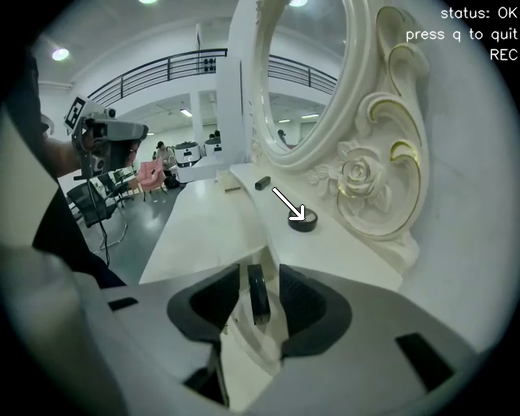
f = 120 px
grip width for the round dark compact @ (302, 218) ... 2 inches.
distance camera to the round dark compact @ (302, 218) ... 8 inches.
